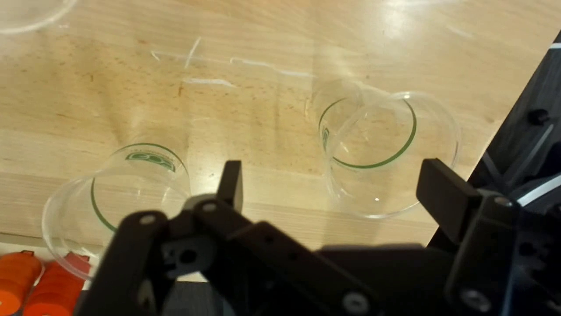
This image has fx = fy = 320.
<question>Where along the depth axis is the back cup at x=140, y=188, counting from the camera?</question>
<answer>Around 12.2 inches</answer>
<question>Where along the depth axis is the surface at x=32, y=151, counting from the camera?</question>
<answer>Around 10.8 inches</answer>
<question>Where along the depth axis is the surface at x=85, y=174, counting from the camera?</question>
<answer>Around 11.5 inches</answer>
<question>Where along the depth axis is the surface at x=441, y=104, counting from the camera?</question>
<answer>Around 12.4 inches</answer>
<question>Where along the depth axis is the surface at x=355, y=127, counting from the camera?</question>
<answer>Around 12.3 inches</answer>
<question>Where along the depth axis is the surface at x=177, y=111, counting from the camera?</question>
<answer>Around 10.9 inches</answer>
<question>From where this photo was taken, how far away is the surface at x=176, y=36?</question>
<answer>Around 9.7 inches</answer>
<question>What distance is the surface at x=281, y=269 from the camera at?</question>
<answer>Around 3.0 inches</answer>
